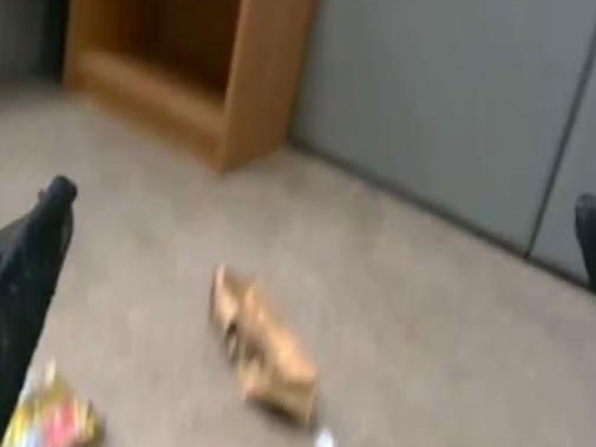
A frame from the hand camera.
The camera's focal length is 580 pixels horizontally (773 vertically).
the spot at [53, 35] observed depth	118.7 cm
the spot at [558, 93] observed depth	107.1 cm
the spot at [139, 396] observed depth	53.1 cm
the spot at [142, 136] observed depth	105.6 cm
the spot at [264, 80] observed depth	111.1 cm
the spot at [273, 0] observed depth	105.1 cm
